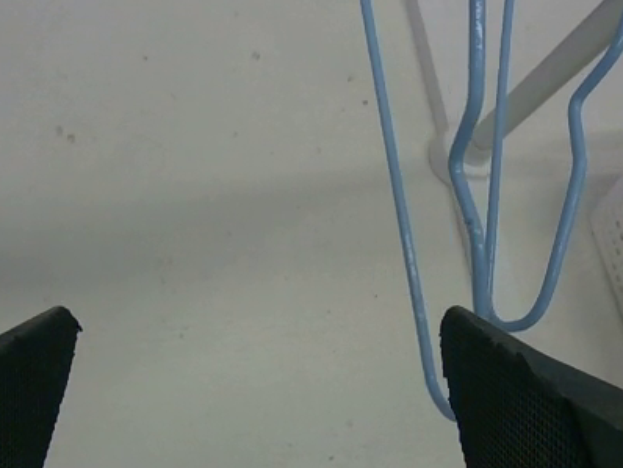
Roughly how far is the spot at pixel (471, 277) from the spot at pixel (285, 216) in the actual scene?
Options: 26.4cm | 11.2cm | 40.5cm | 17.2cm
Answer:
17.2cm
By what amount is the spot at pixel (116, 25) deeper than the spot at pixel (100, 370)?
Options: 9.7cm | 2.4cm | 1.2cm | 4.9cm
Answer:
9.7cm
Which is farther out, the spot at pixel (285, 216) or the spot at pixel (82, 376)?
Options: the spot at pixel (82, 376) | the spot at pixel (285, 216)
Answer:
the spot at pixel (285, 216)
What's the camera depth reading for the spot at pixel (77, 384)?
Options: 11.9cm | 42.2cm | 22.4cm
Answer:
42.2cm
The spot at pixel (100, 370) and the spot at pixel (140, 370): distance?
Options: 1.3cm | 2.8cm
Answer:
2.8cm
